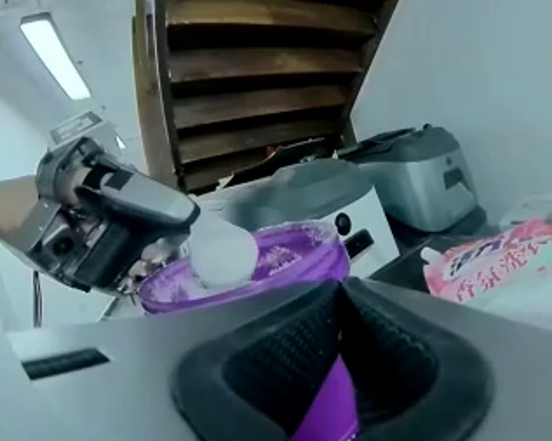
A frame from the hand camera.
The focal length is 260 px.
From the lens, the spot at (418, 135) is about 92.0 cm away.
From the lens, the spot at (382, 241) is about 68.5 cm away.
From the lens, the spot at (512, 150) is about 86.0 cm away.
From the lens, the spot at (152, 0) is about 77.5 cm away.
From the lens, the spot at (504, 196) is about 98.2 cm away.
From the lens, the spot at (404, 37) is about 109.3 cm away.
